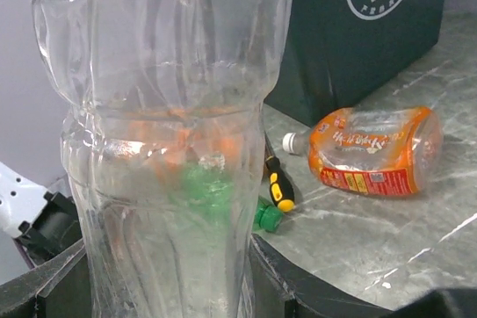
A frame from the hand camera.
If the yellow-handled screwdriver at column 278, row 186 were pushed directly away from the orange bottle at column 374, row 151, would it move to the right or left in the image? left
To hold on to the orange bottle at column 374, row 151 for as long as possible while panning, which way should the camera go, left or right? right
